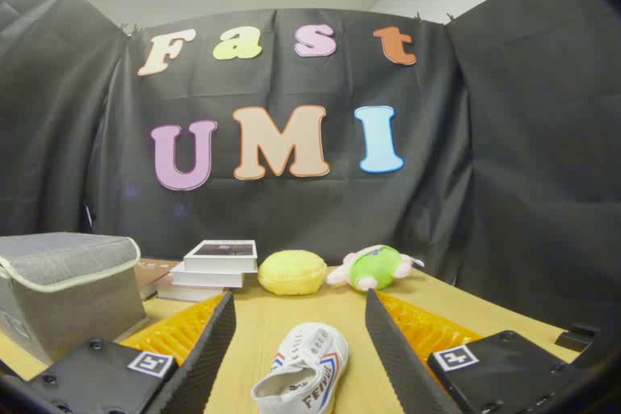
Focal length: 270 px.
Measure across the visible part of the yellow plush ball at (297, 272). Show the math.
Real size ≈ 16.6 cm
Endpoints: (258, 272), (325, 272)
Size in pixels = 325 - 258 = 67 px
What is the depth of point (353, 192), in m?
1.09
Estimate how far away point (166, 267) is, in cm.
70.8
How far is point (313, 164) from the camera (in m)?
1.10
